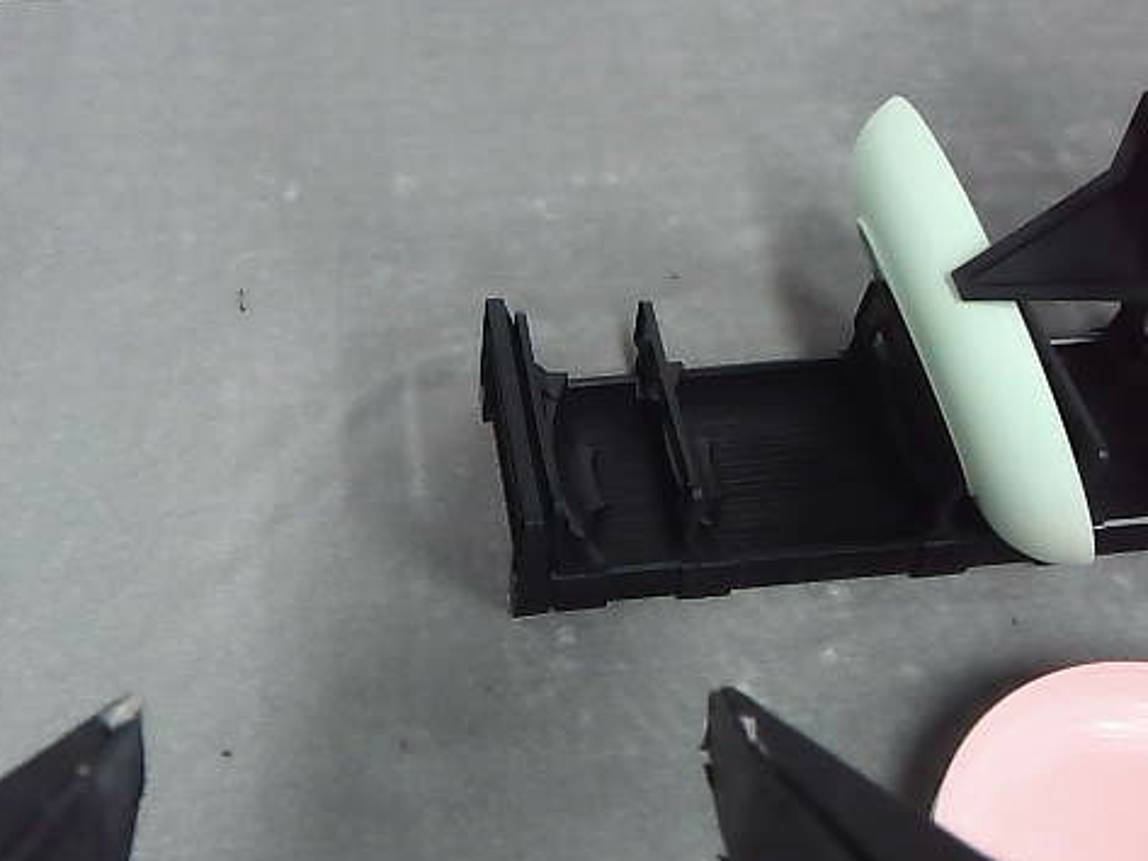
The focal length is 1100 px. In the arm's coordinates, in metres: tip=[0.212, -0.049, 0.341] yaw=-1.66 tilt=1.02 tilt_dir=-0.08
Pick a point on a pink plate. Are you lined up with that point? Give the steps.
Pink plate: at (1090, 794)
Where the gripper would land if lowered straight down: below the picture
Error right in the picture ≈ 0.255 m
Error up in the picture ≈ 0.111 m
Picture right, in the arm's axes = (cos(yaw), sin(yaw)) = (cos(-1.66), sin(-1.66)) = (-0.089, -0.996)
Picture up, in the arm's axes = (-sin(yaw), cos(yaw)) = (0.996, -0.089)
Move = error right · picture right + error up · picture up = 0.255 · (-0.089, -0.996) + 0.111 · (0.996, -0.089) = (0.088, -0.264) m
Goal = tip + move = (0.212, -0.049) + (0.088, -0.264) = (0.300, -0.313) m
Distance to move = √(0.088² + (-0.264)²) = 0.278 m
Lined up (within 0.02 m)? 0.278 ≥ 0.02, so no
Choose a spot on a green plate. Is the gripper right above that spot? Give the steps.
Green plate: at (969, 343)
Where the gripper would land if lowered straight down: below the picture
Error right in the picture ≈ 0.177 m
Error up in the picture ≈ 0.203 m
Picture right, in the arm's axes = (cos(yaw), sin(yaw)) = (cos(-1.66), sin(-1.66)) = (-0.089, -0.996)
Picture up, in the arm's axes = (-sin(yaw), cos(yaw)) = (0.996, -0.089)
Move = error right · picture right + error up · picture up = 0.177 · (-0.089, -0.996) + 0.203 · (0.996, -0.089) = (0.186, -0.194) m
Goal = tip + move = (0.212, -0.049) + (0.186, -0.194) = (0.398, -0.243) m
Distance to move = √(0.186² + (-0.194)²) = 0.269 m
Lined up (within 0.02 m)? 0.269 ≥ 0.02, so no
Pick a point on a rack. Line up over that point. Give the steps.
Rack: at (729, 466)
Where the gripper would land if lowered straight down: below the picture
Error right in the picture ≈ 0.138 m
Error up in the picture ≈ 0.264 m
Picture right, in the arm's axes = (cos(yaw), sin(yaw)) = (cos(-1.66), sin(-1.66)) = (-0.089, -0.996)
Picture up, in the arm's axes = (-sin(yaw), cos(yaw)) = (0.996, -0.089)
Move = error right · picture right + error up · picture up = 0.138 · (-0.089, -0.996) + 0.264 · (0.996, -0.089) = (0.251, -0.161) m
Goal = tip + move = (0.212, -0.049) + (0.251, -0.161) = (0.463, -0.210) m
Distance to move = √(0.251² + (-0.161)²) = 0.298 m
Lined up before moving (within 0.02 m)? 0.298 ≥ 0.02, so no
